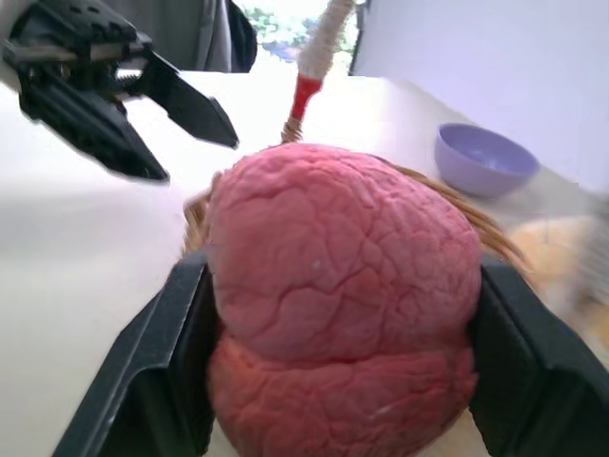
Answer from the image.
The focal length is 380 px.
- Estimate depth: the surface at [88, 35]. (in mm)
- Close to 170 mm.
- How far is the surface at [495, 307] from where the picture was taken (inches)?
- Maybe 2.6 in.
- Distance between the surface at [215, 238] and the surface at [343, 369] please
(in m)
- Close to 0.031 m.
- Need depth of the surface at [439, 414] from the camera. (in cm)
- Estimated at 6.4 cm.
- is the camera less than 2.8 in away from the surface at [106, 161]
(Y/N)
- N
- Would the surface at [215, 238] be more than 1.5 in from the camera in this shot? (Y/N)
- Y
